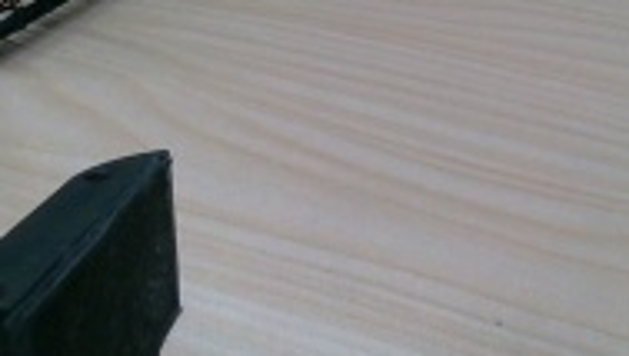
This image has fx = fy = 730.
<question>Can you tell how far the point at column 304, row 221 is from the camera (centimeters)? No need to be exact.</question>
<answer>18 cm from the camera.</answer>
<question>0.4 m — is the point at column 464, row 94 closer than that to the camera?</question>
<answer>Yes.</answer>
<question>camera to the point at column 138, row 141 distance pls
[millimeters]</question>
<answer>The point at column 138, row 141 sits about 205 mm away.</answer>
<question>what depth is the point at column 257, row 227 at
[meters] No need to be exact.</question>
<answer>Roughly 0.18 m from the viewpoint.</answer>
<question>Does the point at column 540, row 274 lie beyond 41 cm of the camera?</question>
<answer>No.</answer>
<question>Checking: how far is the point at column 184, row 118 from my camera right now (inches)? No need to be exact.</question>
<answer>Somewhere near 8 in.</answer>
